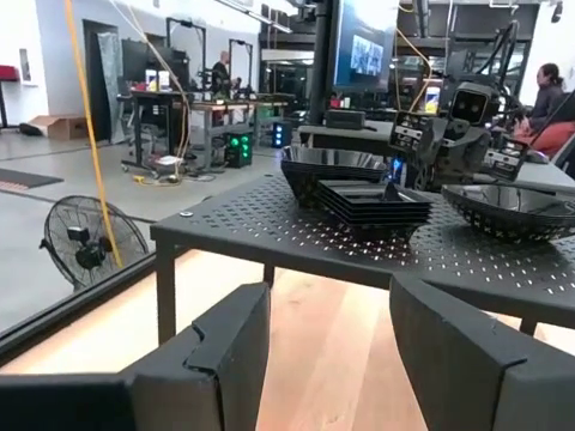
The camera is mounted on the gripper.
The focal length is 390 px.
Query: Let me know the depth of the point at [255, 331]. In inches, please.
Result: 3.3in.
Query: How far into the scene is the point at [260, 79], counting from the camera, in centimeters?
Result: 502.8cm.
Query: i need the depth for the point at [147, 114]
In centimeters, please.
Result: 444.0cm.
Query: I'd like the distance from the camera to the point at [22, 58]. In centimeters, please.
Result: 489.2cm.
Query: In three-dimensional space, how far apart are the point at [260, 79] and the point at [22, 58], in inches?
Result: 118.6in.
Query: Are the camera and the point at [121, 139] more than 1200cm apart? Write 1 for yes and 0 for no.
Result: 0
